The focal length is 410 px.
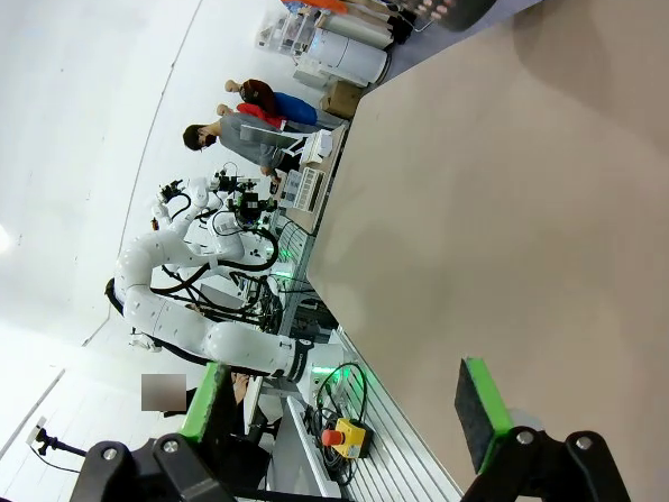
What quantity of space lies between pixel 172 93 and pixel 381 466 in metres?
4.454

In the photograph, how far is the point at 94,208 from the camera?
13.569ft

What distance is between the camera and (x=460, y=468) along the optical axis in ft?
1.234

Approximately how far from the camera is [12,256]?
3.906 m

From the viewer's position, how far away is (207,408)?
115 mm

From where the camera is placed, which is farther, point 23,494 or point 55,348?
point 55,348

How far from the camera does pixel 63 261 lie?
413.2 cm

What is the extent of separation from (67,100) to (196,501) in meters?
5.126

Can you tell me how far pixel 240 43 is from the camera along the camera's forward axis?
4165 mm

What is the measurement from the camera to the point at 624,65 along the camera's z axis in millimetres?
295

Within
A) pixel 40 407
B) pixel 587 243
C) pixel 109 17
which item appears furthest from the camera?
pixel 109 17

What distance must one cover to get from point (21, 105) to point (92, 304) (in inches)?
104.04

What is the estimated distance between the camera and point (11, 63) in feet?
11.234

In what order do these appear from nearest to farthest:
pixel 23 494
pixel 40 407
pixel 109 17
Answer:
1. pixel 23 494
2. pixel 40 407
3. pixel 109 17

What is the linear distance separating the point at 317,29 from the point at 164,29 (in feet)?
5.969

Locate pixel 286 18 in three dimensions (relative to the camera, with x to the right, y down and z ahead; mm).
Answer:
(-528, -2603, 4017)

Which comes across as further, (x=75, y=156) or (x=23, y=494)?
(x=75, y=156)

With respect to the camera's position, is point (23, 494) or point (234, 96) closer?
point (23, 494)

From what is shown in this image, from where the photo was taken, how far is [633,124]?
0.919ft

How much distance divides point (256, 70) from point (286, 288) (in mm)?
3186

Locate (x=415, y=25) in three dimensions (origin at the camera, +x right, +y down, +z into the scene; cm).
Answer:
(80.3, -223.0, 353.3)

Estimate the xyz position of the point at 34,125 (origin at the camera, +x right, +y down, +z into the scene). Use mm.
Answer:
(-3539, -1512, 3703)

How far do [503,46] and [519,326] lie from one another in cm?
41.1
